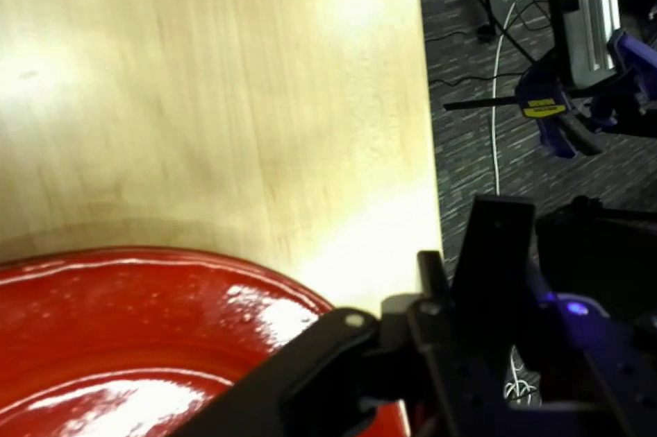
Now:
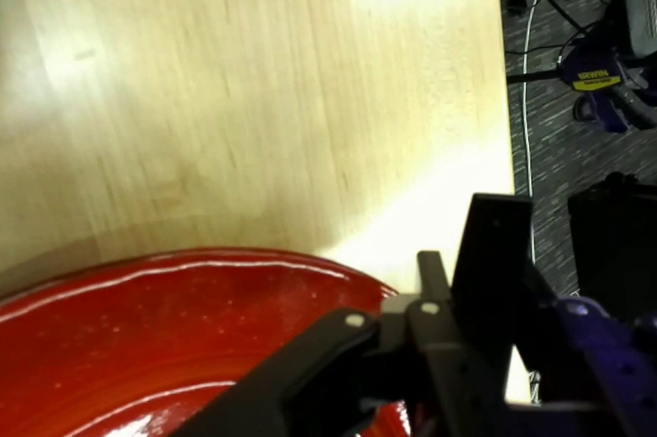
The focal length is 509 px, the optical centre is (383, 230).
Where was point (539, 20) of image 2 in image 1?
[508, 48]
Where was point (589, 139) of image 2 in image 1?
[557, 163]
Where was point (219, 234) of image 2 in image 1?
[150, 237]
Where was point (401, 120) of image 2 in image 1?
[326, 140]
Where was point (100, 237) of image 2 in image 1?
[37, 235]
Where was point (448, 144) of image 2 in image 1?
[373, 163]
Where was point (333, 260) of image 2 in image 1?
[258, 264]
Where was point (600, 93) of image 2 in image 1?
[549, 120]
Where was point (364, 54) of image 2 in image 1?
[292, 81]
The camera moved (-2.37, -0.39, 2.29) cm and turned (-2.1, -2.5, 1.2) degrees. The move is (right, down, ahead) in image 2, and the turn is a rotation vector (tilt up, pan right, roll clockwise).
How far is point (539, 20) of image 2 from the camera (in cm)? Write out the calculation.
Same point in image 1: (508, 48)
Lens distortion: small
Corrected for the turn = (508, 48) rotated by (2.1, 2.5, -1.2) degrees = (530, 21)
Disparity in x = 530 - 539 = -9 px, too small to triangulate
Depth ~ 160.7 cm
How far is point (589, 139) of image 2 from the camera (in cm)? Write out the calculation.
Same point in image 1: (557, 163)
Lens distortion: small
Corrected for the turn = (557, 163) rotated by (2.1, 2.5, -1.2) degrees = (582, 139)
Disparity in x = 582 - 589 = -7 px, too small to triangulate
Depth ~ 196.4 cm
